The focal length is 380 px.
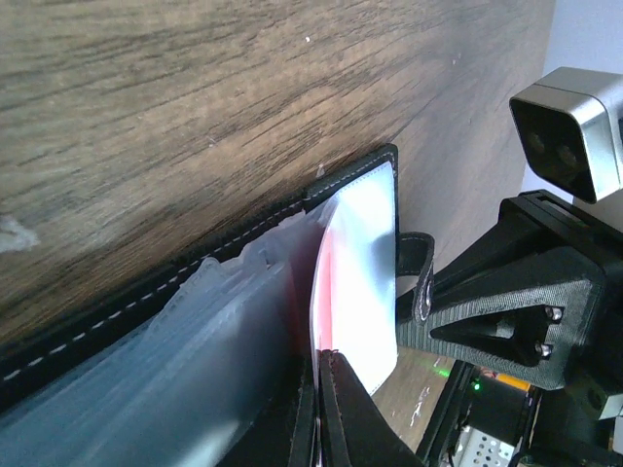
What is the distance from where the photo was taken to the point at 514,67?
0.309 metres

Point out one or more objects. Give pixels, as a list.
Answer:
- red circle (324,292)

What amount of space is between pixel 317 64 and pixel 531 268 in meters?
0.117

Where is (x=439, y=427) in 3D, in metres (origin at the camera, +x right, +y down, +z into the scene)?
(0.130, 0.199, 0.395)

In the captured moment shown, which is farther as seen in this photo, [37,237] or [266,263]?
[266,263]

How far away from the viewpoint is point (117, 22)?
0.057 m

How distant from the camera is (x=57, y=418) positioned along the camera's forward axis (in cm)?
5.9

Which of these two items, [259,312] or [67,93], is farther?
[259,312]

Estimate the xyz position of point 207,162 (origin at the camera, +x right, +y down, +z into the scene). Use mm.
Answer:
(-22, -15, 77)

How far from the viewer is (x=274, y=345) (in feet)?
0.317

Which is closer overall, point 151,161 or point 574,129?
point 151,161

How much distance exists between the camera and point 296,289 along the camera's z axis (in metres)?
0.102

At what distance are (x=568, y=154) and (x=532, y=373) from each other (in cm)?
9.5

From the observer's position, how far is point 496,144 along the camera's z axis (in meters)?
0.321

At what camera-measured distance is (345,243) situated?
121 mm

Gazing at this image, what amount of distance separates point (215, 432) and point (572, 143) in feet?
0.486

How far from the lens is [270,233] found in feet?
0.312

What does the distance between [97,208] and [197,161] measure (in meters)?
0.021
